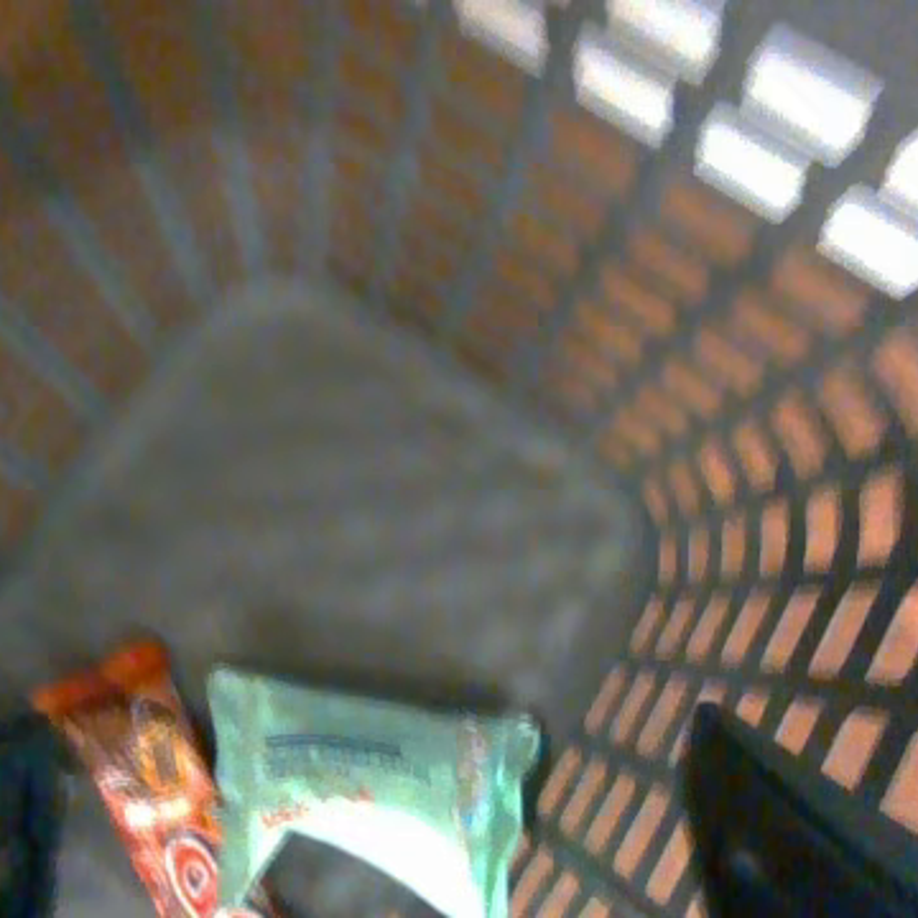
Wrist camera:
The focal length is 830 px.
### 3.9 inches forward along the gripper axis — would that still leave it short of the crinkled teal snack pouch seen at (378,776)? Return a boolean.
true

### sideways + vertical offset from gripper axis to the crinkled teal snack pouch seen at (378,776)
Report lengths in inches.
0.0 right / 7.1 down

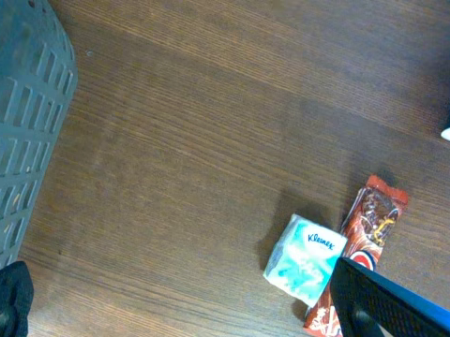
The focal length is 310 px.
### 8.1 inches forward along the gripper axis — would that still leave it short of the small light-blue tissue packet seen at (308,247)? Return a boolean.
false

